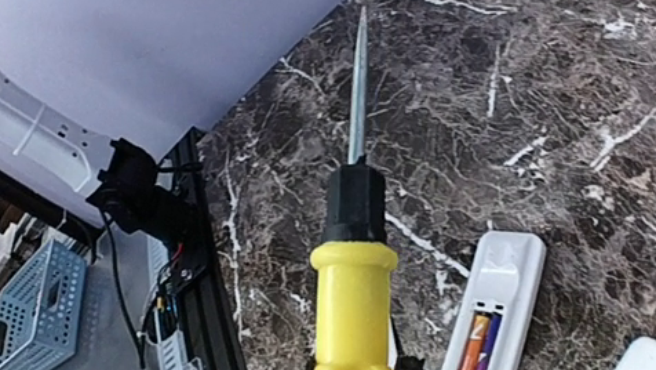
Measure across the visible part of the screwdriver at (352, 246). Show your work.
True size ≈ 1.4 cm
Edges: (319, 246), (388, 246)
Apparent size = 388 - 319 = 69 px
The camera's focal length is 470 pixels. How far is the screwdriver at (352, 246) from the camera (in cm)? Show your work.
Distance = focal length * true size / apparent size = 470 * 1.4 / 69 = 9.5 cm
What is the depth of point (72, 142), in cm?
46.5
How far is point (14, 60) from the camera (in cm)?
58.7
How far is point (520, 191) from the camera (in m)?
0.343
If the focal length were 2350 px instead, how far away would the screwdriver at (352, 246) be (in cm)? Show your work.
Distance = focal length * true size / apparent size = 2350 * 1.4 / 69 = 47.7 cm
